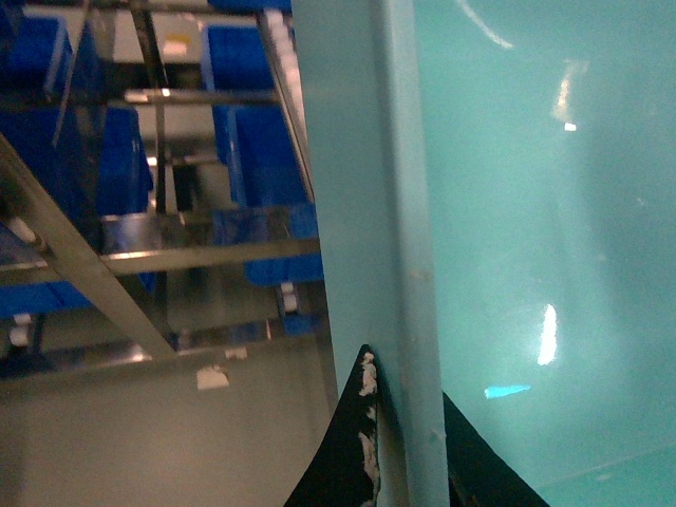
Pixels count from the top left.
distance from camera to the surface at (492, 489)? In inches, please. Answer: 2.4 inches
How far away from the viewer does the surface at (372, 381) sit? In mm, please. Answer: 75 millimeters
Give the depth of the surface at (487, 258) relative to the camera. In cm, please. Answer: 17.4 centimeters
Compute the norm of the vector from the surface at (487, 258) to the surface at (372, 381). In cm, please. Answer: 11.4 centimeters
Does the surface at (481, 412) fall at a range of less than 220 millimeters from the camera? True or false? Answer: true
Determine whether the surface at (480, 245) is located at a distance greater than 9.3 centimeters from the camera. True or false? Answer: true
